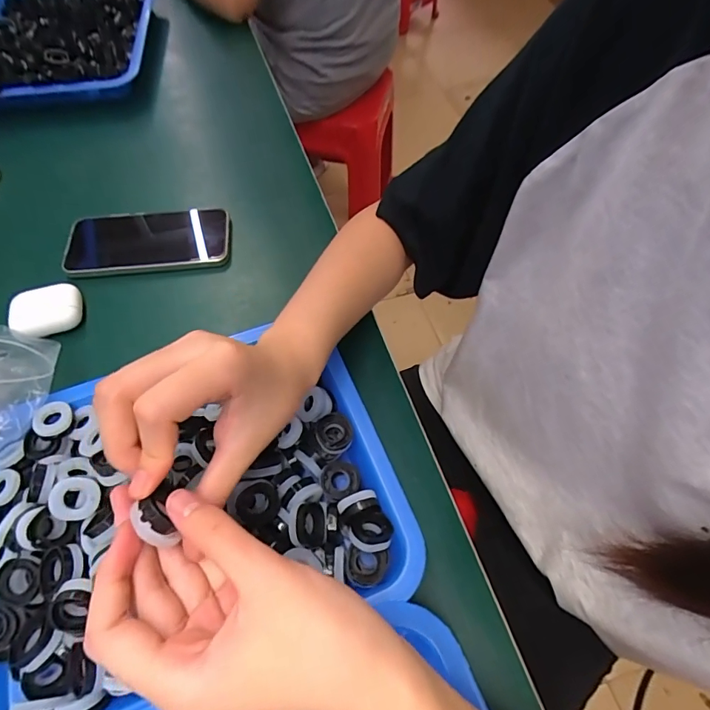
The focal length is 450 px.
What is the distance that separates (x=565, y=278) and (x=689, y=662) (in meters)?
0.24

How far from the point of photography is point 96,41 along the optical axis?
23.58 inches

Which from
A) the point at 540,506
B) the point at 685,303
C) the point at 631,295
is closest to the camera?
the point at 685,303

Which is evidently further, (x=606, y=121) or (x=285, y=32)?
(x=285, y=32)

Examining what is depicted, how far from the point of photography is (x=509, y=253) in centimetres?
32.7

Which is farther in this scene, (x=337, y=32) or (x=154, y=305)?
(x=337, y=32)

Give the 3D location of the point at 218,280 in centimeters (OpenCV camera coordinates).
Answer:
(-13.3, -7.2, 42.9)

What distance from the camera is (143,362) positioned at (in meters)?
0.20

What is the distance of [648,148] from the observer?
21.1cm

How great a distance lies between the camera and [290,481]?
29.4cm

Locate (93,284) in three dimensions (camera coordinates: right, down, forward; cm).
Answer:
(-25.3, -6.8, 42.2)

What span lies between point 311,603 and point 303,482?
0.12 metres

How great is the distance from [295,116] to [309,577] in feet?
3.40

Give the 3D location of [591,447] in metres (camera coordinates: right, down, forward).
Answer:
(0.168, 0.066, 0.325)

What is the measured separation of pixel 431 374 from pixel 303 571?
41.9 centimetres

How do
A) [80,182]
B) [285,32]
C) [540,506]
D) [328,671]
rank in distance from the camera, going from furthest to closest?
[285,32] > [80,182] > [540,506] > [328,671]

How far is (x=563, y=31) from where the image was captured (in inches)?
8.80

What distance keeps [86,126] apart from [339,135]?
0.66 metres

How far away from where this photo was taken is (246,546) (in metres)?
0.19

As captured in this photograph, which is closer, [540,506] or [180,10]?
[540,506]

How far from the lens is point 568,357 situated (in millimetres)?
305

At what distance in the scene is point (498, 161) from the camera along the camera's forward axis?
28.4 centimetres

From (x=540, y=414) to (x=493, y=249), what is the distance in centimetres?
13.5
